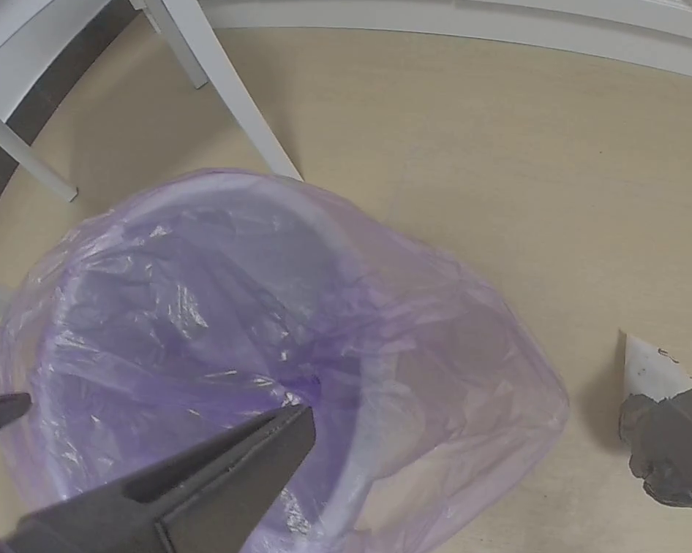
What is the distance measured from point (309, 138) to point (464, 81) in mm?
255

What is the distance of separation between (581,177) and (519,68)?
0.755 ft

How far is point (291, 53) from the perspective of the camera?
2.167 feet

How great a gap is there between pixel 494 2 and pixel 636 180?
353 mm

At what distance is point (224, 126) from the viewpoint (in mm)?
627

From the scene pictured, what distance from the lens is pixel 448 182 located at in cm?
46.1

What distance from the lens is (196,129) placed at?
25.51 inches

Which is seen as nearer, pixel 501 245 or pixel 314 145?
pixel 501 245

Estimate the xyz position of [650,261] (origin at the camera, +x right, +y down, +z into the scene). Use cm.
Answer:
(34.2, -0.7, 33.9)

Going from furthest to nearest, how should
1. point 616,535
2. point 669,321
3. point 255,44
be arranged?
point 255,44 > point 669,321 > point 616,535

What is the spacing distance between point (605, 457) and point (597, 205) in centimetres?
29.2

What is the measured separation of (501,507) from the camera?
12.61 inches

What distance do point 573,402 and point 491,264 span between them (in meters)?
0.175

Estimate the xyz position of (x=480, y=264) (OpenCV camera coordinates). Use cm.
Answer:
(15.1, -1.2, 41.2)

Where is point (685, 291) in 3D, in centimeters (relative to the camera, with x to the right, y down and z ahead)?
(37.2, 3.1, 31.3)

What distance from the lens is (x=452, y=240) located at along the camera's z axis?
0.432 meters

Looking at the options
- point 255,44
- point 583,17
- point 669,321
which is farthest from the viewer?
point 255,44

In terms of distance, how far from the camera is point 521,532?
305 millimetres

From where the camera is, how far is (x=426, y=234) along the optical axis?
44.6cm

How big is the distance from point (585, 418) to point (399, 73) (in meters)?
0.558

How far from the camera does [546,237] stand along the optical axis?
394mm

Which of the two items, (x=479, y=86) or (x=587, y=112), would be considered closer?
(x=587, y=112)

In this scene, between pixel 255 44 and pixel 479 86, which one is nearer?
pixel 479 86
